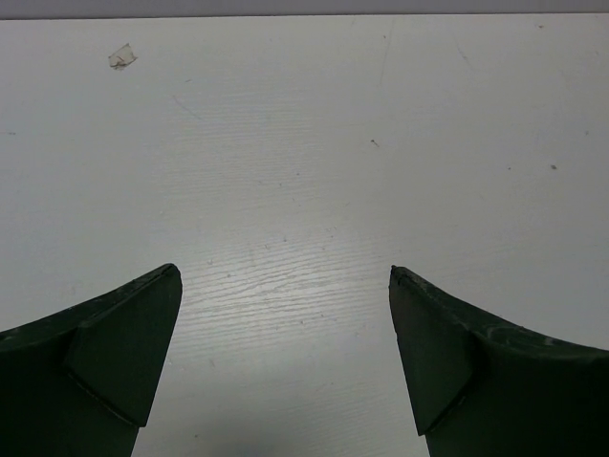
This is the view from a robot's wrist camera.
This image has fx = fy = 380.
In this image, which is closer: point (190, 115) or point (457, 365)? Point (457, 365) is closer.
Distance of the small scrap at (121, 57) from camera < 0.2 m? No
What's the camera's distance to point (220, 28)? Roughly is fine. It's roughly 0.40 m from the lens.
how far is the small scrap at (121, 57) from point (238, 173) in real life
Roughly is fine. The distance is about 0.17 m.
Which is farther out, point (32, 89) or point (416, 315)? Point (32, 89) is the more distant one.
